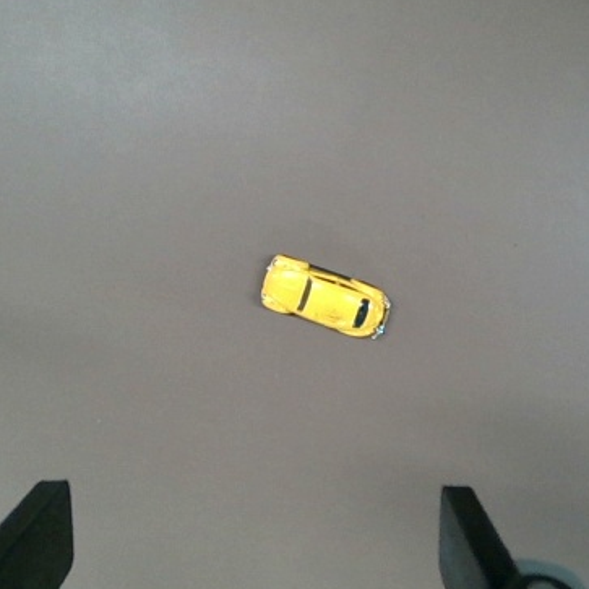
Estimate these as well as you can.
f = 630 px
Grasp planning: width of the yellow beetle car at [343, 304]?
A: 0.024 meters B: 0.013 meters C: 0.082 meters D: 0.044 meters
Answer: D
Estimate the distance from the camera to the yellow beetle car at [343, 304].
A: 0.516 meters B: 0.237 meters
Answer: A
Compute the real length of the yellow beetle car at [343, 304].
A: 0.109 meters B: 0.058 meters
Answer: A
